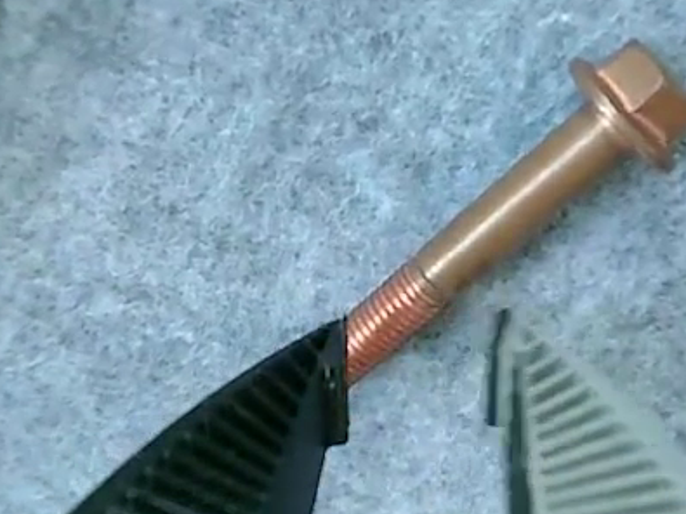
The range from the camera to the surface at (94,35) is 0.11 meters.
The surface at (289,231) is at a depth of 0.13 meters.
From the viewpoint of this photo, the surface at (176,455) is 0.10 meters away.
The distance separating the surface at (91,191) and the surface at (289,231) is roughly 0.03 meters.
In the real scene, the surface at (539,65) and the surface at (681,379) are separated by 0.06 meters, point to point.
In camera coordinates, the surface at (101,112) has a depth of 0.12 meters.
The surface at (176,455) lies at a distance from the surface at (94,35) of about 0.06 meters.
